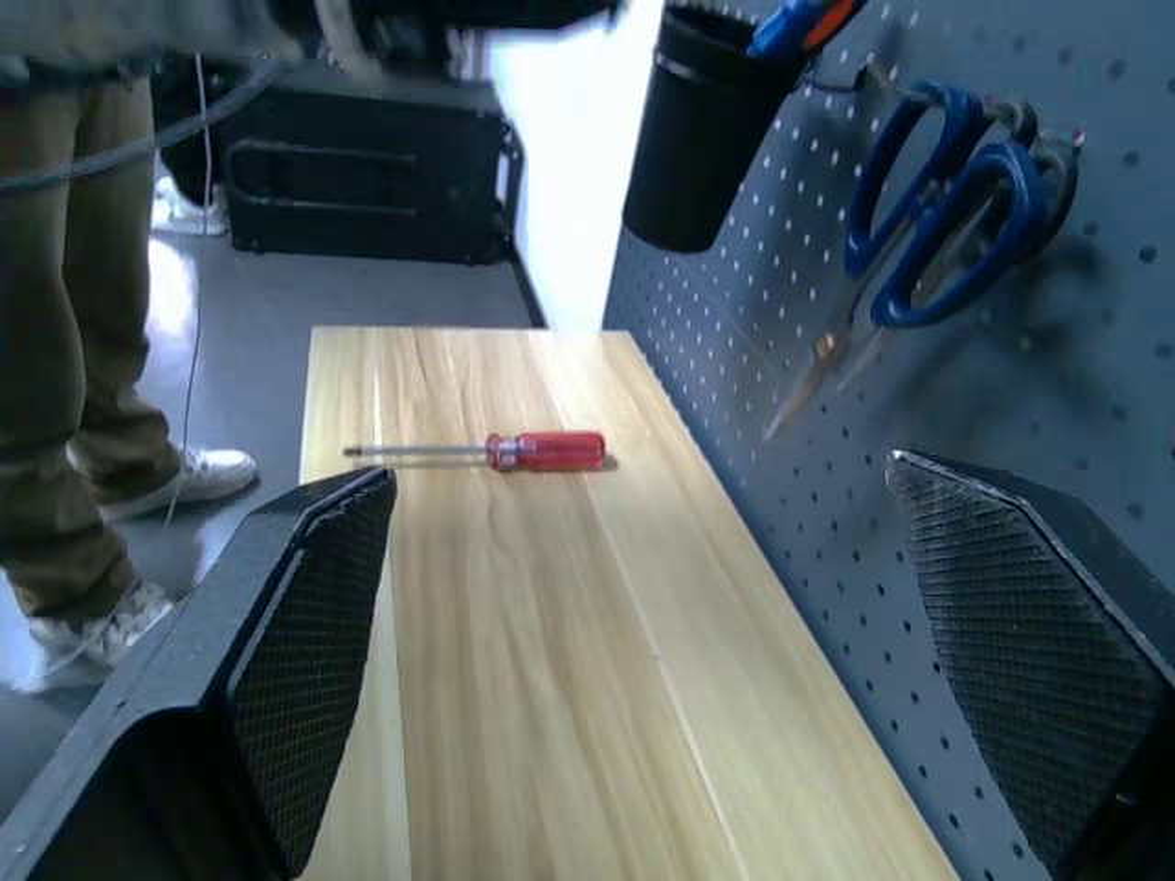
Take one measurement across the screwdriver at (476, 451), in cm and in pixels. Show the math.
Real span ≈ 18.3 cm
Edge pixels: (344, 451), (604, 451)
Span in pixels = 604 − 344 = 260 px
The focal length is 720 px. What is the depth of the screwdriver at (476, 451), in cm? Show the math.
Depth = focal length × real span ÷ span in pixels = 720 × 18.3 ÷ 260 = 50.7 cm
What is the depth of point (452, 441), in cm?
53.3
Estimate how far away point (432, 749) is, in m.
0.334
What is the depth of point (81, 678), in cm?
100.3
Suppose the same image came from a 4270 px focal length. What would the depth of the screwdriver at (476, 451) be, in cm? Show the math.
Depth = focal length × real span ÷ span in pixels = 4270 × 18.3 ÷ 260 = 300.5 cm
